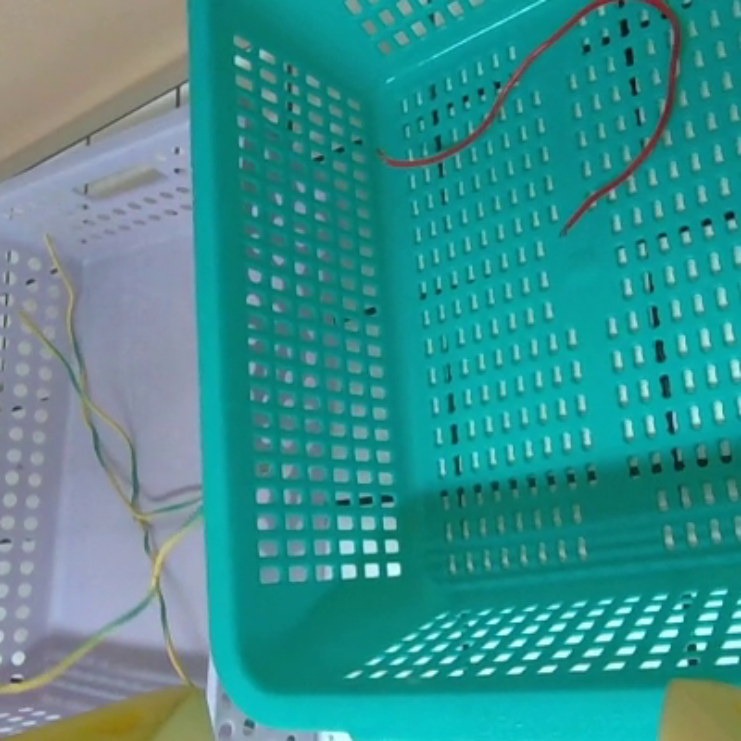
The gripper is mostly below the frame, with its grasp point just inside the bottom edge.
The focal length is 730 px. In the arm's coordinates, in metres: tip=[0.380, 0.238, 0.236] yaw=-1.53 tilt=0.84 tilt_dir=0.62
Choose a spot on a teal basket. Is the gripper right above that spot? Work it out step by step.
Teal basket: at (310, 371)
Spot straight below the gripper: (689, 655)
Gap right in the image ≈ -0.154 m
Gap up in the image ≈ 0.117 m
Image right, in the arm's axes = (cos(yaw), sin(yaw)) = (cos(-1.53), sin(-1.53)) = (0.041, -0.999)
Image up, in the arm's axes = (-sin(yaw), cos(yaw)) = (0.999, 0.041)
Move = gap right × image right + gap up × image up = -0.154 × (0.041, -0.999) + 0.117 × (0.999, 0.041) = (0.111, 0.159) m
New position = tip + move = (0.380, 0.238) + (0.111, 0.159) = (0.491, 0.397) m
Length of the move = √(0.111² + 0.159²) = 0.194 m
Lined up (within 0.02 m)? 0.194 ≥ 0.02, so no
